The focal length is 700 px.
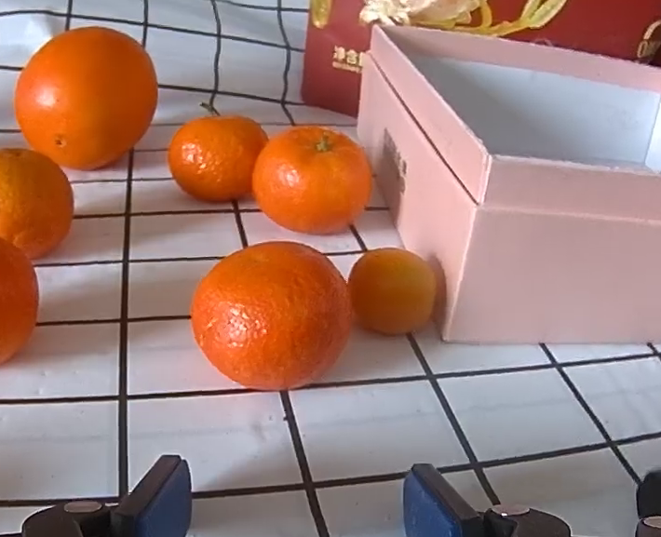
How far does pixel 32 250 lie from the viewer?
9.45 inches

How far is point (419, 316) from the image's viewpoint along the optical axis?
0.745ft

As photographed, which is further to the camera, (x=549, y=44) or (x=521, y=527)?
(x=549, y=44)

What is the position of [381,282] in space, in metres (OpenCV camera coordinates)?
(0.016, 0.004, 0.224)

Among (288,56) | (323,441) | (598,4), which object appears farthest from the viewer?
(288,56)

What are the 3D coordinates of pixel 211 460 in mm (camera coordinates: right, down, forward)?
(-31, 50, 177)

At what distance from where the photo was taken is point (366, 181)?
0.28 metres

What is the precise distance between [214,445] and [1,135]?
268 mm

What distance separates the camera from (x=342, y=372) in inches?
8.42

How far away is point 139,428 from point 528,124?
297 mm

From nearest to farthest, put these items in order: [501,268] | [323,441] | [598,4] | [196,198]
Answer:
[323,441] → [501,268] → [196,198] → [598,4]

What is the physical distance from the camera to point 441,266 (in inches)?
9.22

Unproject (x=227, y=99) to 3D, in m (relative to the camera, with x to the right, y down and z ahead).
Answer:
(-0.063, -0.105, 0.420)

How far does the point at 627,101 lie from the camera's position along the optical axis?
0.40m

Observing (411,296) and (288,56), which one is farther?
(288,56)

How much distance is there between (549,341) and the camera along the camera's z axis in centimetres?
23.5

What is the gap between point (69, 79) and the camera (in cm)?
29.4

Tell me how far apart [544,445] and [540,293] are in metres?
0.05

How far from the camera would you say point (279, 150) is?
10.77 inches

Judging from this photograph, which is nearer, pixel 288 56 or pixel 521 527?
pixel 521 527

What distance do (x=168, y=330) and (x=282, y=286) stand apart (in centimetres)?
5.4

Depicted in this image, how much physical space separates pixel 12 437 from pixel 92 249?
104 millimetres

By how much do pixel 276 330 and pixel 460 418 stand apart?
0.06 m
